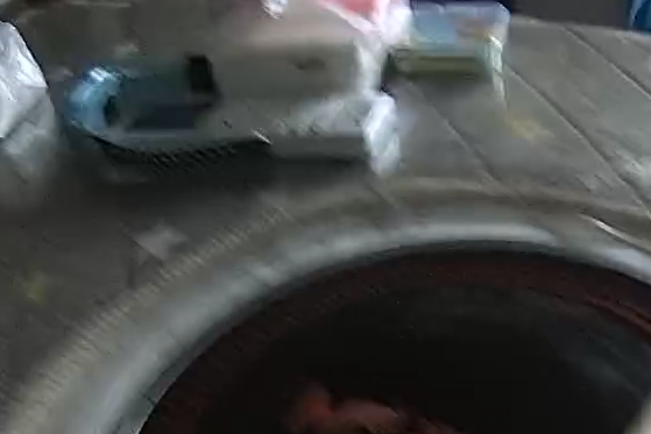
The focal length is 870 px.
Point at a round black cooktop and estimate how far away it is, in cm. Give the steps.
Pixel: (433, 403)
Edges: (137, 427), (648, 394)
Size in the image = √((648 − 137)² + (427 − 394)²) = 512 px
Actual size ≈ 18.0 cm
Depth = focal length × actual size / size in the image = 870 × 18.0 / 512 = 30.6 cm
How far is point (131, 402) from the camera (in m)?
0.320
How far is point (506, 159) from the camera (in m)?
0.396
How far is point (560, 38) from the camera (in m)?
0.488
